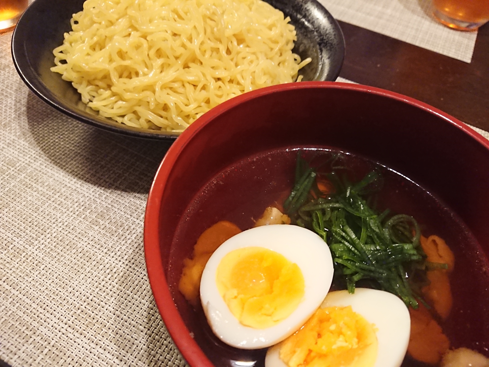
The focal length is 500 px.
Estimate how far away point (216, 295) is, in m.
0.180
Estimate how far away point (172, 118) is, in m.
0.257
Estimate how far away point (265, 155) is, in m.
0.228
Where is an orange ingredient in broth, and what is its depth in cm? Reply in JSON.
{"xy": [203, 257], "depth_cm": 19.5}
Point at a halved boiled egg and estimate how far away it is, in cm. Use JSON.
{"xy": [264, 284], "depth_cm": 18.3}
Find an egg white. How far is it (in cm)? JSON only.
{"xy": [294, 252], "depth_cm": 19.2}
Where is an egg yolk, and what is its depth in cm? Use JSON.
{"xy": [259, 285], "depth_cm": 18.2}
